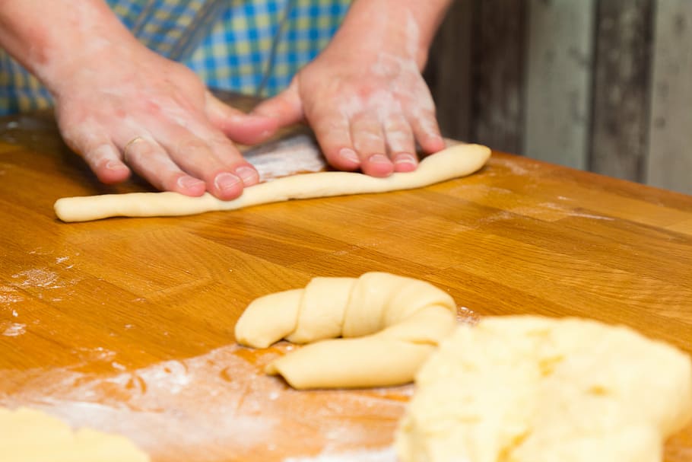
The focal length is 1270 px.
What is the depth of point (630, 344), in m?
0.581
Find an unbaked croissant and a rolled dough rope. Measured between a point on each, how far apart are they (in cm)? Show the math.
Unbaked croissant: pixel (362, 323), depth ~ 70.0 cm
Rolled dough rope: pixel (276, 189), depth ~ 88.0 cm
Difference across the image ~ 9.8 cm
Depth difference = 88.0 - 70.0 = 18.0 cm
Straight-line distance = sqrt(difference across the image**2 + depth difference**2) = sqrt(9.8**2 + 18.0**2) = 20.5 cm
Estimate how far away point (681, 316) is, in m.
0.715
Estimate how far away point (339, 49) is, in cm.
103.1
